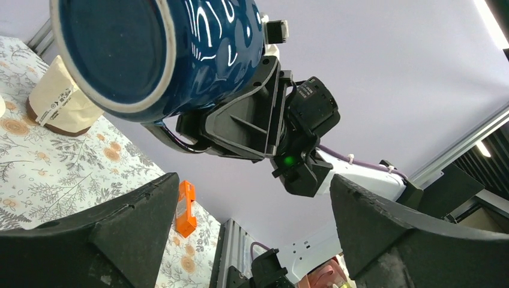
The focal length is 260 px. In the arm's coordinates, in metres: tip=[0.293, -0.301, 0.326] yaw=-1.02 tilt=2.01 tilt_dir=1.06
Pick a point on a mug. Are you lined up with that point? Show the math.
Mug: pixel (180, 54)
Going straight down, the gripper lands: below the picture
Error right in the picture ≈ -0.067 m
Error up in the picture ≈ -0.031 m, ignoring height (the point only appears above the landing spot because of the viewpoint)
Picture right, in the arm's axes = (cos(yaw), sin(yaw)) = (cos(-1.02), sin(-1.02)) = (0.523, -0.852)
Picture up, in the arm's axes = (-sin(yaw), cos(yaw)) = (0.852, 0.523)
Move = error right × picture right + error up × picture up = -0.067 × (0.523, -0.852) + (-0.031) × (0.852, 0.523) = (-0.061, 0.041) m
Goal = tip + move = (0.293, -0.301) + (-0.061, 0.041) = (0.232, -0.260) m
Distance to move = √((-0.061)² + 0.041²) = 0.073 m
Lined up (within 0.02 m)? 0.073 ≥ 0.02, so no
